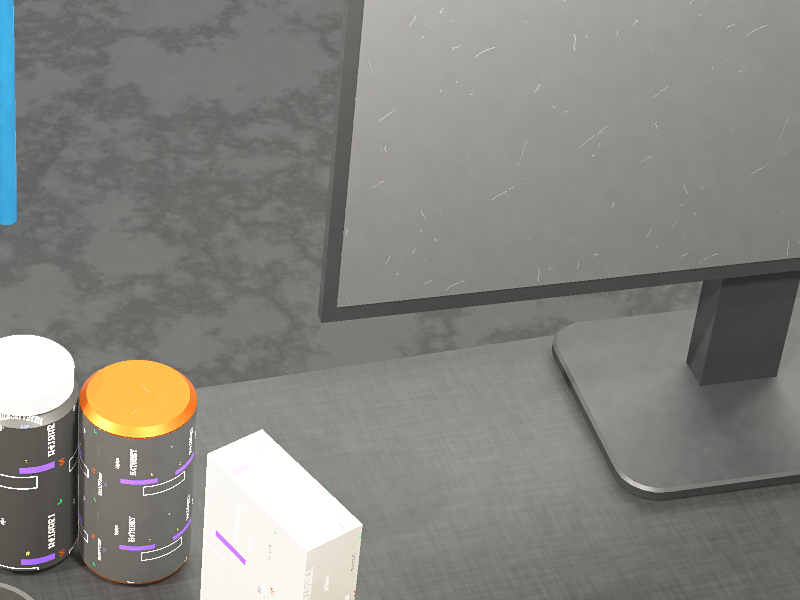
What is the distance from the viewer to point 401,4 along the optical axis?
4.235 ft

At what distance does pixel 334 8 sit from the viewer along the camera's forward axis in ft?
11.952

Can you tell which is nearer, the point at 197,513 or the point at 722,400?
the point at 197,513

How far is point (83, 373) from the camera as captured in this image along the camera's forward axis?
2.918 m

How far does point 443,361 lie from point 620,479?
0.156 metres

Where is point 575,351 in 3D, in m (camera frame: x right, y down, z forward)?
(0.116, 0.034, 1.573)

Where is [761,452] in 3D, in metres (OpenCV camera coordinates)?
(0.230, 0.097, 1.509)

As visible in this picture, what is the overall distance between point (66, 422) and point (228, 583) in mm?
140

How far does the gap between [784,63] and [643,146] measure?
9.5 centimetres

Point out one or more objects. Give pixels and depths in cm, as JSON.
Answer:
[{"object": "can", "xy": [136, 471], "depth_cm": 132.4}]

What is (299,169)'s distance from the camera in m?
3.299

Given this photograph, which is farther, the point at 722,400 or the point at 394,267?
the point at 722,400

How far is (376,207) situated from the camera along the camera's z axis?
1374 mm

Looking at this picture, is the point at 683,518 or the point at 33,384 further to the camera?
the point at 683,518

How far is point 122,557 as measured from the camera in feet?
4.480

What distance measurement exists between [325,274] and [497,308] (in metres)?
1.705

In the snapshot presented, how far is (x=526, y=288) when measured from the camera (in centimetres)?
144.7

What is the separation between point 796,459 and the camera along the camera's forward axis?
1507mm
